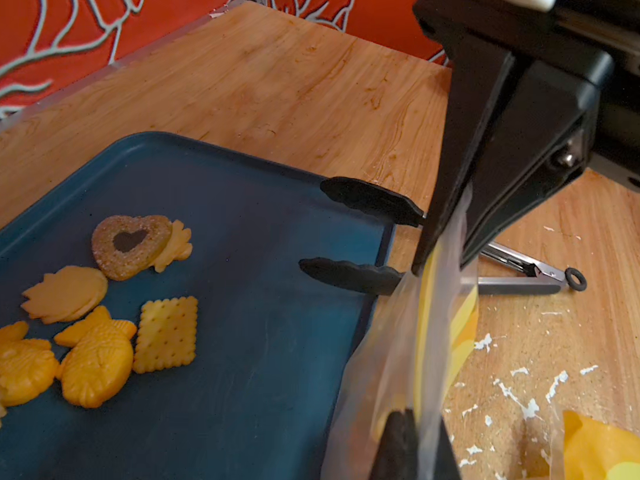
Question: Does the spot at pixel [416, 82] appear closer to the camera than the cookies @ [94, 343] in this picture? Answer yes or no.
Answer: No

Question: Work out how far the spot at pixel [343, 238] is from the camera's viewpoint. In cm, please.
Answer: 36.3 centimetres

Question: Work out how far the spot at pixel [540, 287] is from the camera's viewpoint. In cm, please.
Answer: 32.0 centimetres

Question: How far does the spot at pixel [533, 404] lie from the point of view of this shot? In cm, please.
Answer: 27.2 centimetres

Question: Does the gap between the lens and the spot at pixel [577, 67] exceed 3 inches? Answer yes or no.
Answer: Yes

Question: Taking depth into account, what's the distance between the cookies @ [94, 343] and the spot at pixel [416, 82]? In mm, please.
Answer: 480 millimetres

